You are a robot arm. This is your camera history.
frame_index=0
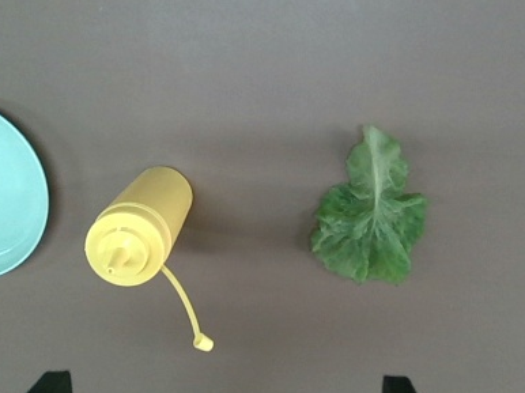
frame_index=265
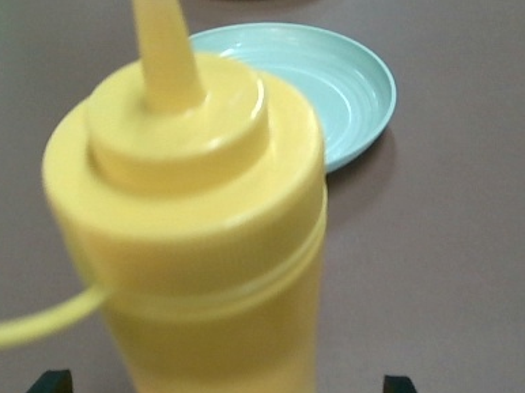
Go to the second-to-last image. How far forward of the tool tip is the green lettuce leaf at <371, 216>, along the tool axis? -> 38.2 centimetres
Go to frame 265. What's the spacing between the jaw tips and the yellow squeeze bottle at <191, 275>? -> 7.9 centimetres
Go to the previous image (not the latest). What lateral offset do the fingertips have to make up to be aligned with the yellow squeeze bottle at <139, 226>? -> left: 8.4 centimetres
